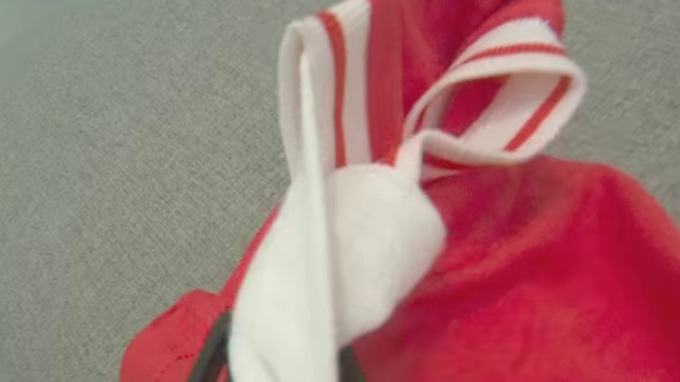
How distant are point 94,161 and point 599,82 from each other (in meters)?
0.210

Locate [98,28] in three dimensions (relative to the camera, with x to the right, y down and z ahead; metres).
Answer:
(-0.157, -0.106, 0.378)

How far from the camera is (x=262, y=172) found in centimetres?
22.4

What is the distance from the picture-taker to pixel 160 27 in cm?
34.1

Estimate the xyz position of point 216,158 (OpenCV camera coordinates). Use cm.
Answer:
(-5.0, -1.3, 23.9)

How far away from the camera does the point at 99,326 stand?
0.661 feet

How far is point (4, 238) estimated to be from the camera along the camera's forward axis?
26.0 centimetres

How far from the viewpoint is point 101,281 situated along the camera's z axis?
21.6cm

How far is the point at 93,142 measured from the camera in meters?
0.280

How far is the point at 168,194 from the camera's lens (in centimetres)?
23.5

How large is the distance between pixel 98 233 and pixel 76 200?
3.1cm

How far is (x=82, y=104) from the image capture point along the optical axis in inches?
12.26

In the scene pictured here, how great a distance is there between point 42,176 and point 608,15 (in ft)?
0.830

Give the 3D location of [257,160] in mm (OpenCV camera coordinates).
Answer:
(-32, -12, 230)

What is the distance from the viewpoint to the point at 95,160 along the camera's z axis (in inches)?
10.61
